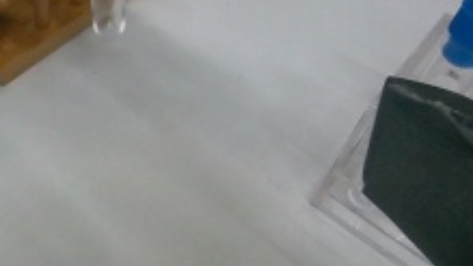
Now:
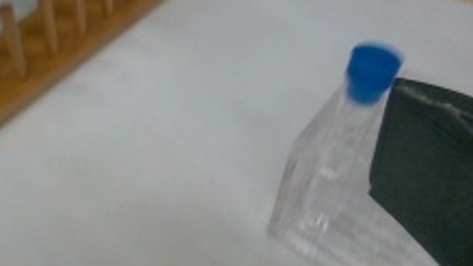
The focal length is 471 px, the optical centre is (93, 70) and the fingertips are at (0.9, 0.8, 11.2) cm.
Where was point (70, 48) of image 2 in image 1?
out of view
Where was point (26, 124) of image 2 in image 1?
[47, 74]
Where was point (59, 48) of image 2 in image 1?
out of view
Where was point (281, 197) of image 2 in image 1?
[333, 166]
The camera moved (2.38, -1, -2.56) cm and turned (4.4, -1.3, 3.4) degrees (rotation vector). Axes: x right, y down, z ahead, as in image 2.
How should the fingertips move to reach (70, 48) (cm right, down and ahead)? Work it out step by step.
Match in image 1: out of view, so can't triangulate
Estimated depth: about 34.4 cm
Right of the camera = (x - centre x) * depth / focal length = (70 - 93) * 34.4 / 471 = -1.7 cm
Down from the camera = (y - centre y) * depth / focal length = (48 - 70) * 34.4 / 471 = -1.6 cm
Offset = (right, down, depth) - fingertips = (-1.7, -1.6, 34.4) - (0.9, 0.8, 11.2) = (-2.6, -2.4, 23.2) cm
Is that point where the fingertips would close? no
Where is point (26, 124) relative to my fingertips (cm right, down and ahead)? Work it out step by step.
Match in image 1: (47, 74)
Lens distortion: small
With the camera's turn undone = (47, 74) rotated by (-4.4, 1.3, -3.4) degrees = (59, 113)
Shift in x = 59 - 26 = 33 px
Pixels from centre = 59 - 93 = -34 px
Depth = (focal length * move right - pixels from centre * move ahead) / shift = (471 * 2.38 - (-34) * (-2.56)) / 33 = (1120.98 - 87.04) / 33 = 1033.94 / 33 = 31.3 cm
Right of the camera = (x - centre x) * depth / focal length = (26 - 93) * 31.3 / 471 = -4.5 cm
Down from the camera = (y - centre y) * depth / focal length = (124 - 70) * 31.3 / 471 = 3.6 cm
Offset = (right, down, depth) - fingertips = (-4.5, 3.6, 31.3) - (0.9, 0.8, 11.2) = (-5.4, 2.8, 20.1) cm
Is that point where the fingertips would close? no
